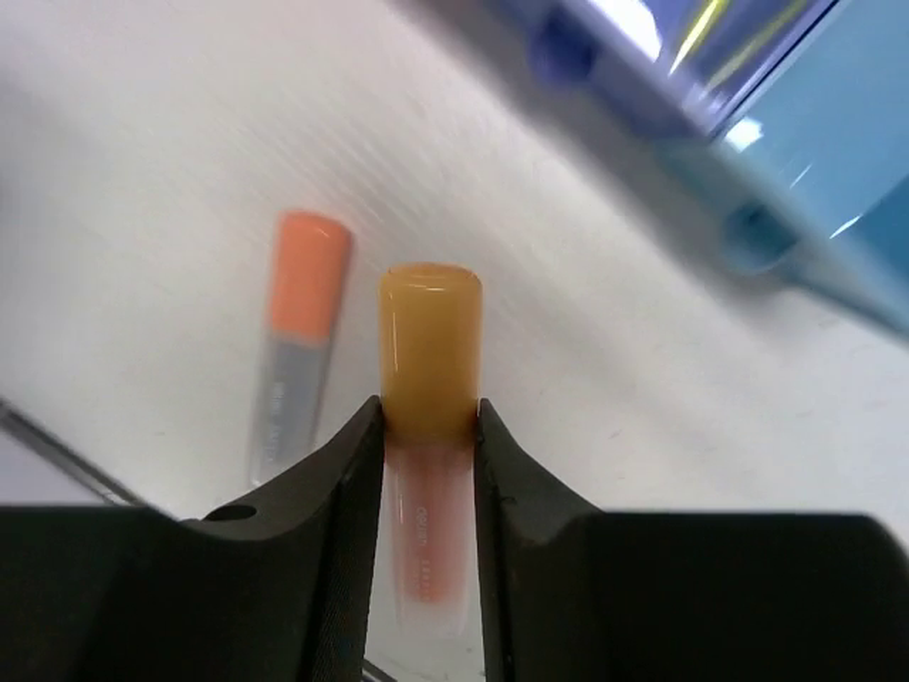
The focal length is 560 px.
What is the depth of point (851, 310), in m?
0.149
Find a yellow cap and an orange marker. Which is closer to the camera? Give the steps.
Yellow cap: pixel (431, 304), depth ~ 12.9 cm
Orange marker: pixel (314, 242), depth ~ 19.0 cm
Comparison: 12.9 < 19.0
Closer: yellow cap
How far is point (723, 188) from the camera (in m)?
0.151
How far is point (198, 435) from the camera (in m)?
0.239
